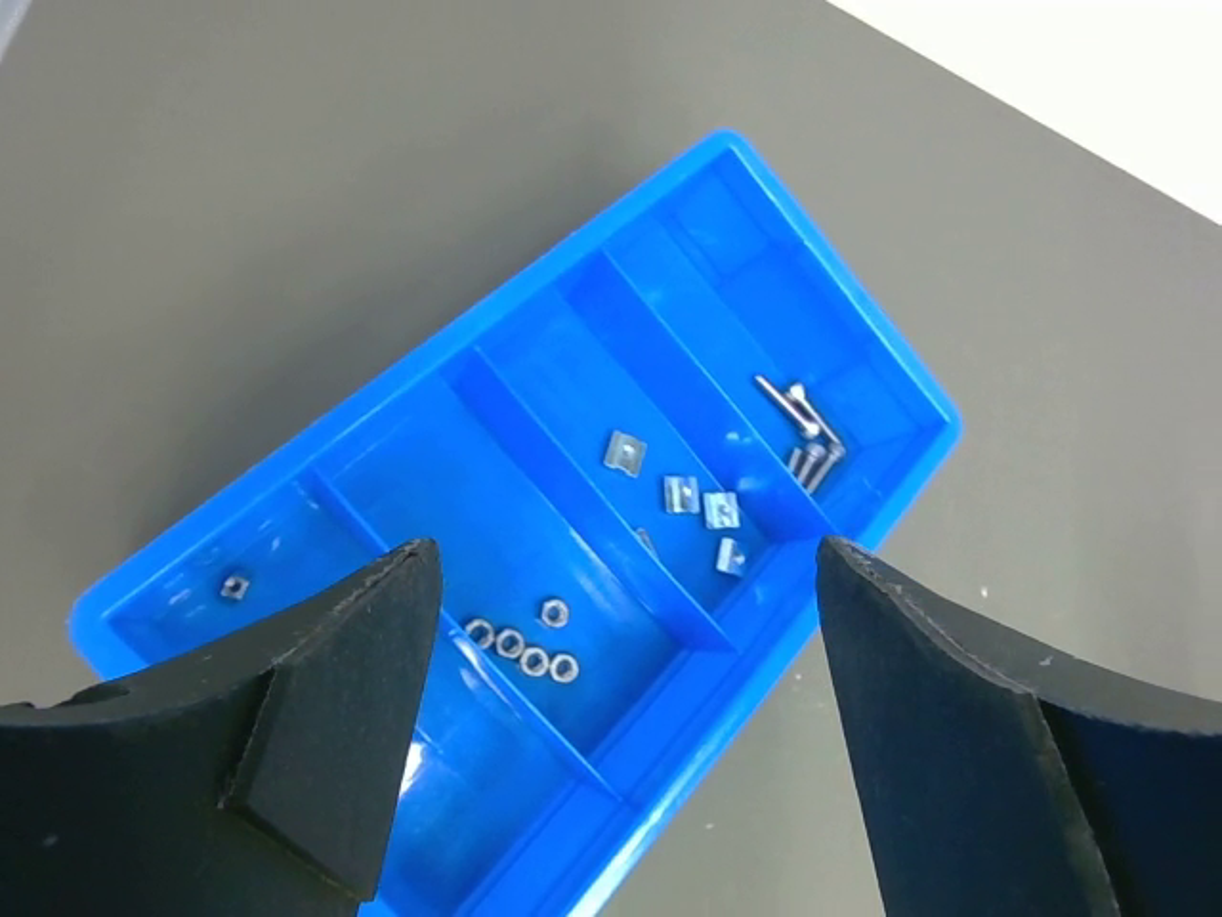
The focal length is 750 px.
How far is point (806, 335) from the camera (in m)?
0.41
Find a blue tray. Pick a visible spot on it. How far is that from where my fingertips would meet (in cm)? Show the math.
Where the fingertips would meet: pixel (625, 556), depth ≈ 14.9 cm
Blue tray: pixel (642, 329), depth ≈ 37.1 cm
Ahead = object depth − fingertip depth = 37.1 − 14.9 = 22.2 cm
Right of the fingertips ≈ 1.0 cm
Down from the fingertips ≈ -8.4 cm
Total distance = √(ahead² + right² + down²) = √(22.2² + 1.0² + (-8.4)²) = 23.8 cm
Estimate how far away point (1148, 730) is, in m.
0.05
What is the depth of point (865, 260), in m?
0.50
